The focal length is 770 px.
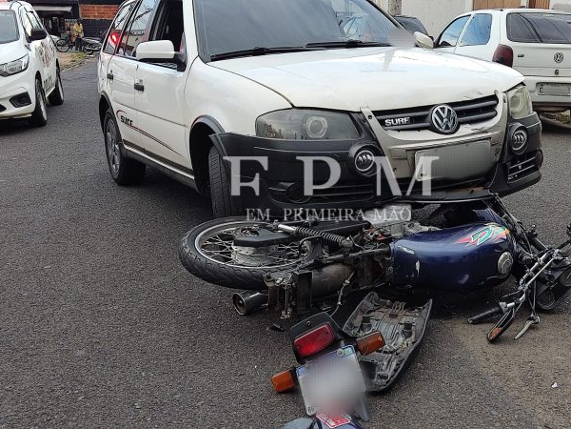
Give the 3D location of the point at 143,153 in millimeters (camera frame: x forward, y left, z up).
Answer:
(6422, 1178, 509)

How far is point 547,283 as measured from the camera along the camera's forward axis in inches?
156

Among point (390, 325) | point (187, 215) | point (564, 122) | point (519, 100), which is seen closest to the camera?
point (390, 325)

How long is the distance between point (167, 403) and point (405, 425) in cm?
103

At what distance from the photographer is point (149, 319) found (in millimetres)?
4297

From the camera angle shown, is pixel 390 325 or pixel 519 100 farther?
pixel 519 100

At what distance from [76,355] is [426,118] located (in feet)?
7.27

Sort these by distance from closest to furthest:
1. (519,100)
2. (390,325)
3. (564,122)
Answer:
(390,325), (519,100), (564,122)

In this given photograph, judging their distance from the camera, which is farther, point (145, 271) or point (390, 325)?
point (145, 271)

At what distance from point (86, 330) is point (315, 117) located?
66.4 inches

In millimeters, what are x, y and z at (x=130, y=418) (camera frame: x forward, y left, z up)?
(3257, 649, -854)

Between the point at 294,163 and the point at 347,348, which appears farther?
the point at 294,163

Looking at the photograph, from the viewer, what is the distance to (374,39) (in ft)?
18.3

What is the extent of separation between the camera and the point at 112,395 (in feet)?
11.3

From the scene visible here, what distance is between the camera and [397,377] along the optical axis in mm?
3384

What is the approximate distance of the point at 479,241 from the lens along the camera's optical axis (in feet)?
12.8

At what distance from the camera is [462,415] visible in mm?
3135

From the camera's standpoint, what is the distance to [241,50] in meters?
5.18

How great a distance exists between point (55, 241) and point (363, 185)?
282 cm

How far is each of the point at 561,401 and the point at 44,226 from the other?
14.8 feet

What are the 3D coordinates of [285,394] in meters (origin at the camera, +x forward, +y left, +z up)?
(3.40, 0.00, -0.80)

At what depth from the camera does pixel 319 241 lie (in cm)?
390

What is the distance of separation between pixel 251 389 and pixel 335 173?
48.7 inches
